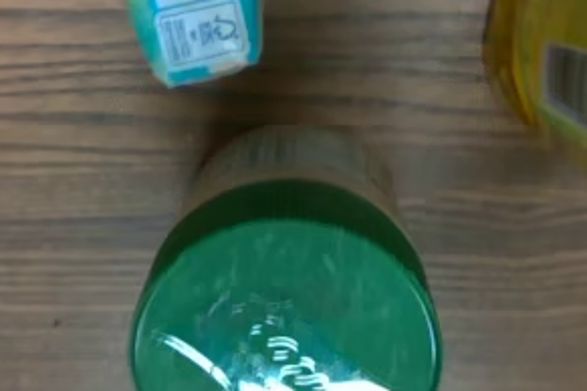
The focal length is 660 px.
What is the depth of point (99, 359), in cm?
23.4
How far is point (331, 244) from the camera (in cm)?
12.4
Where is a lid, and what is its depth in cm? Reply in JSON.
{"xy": [285, 339], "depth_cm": 13.0}
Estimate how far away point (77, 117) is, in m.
0.20
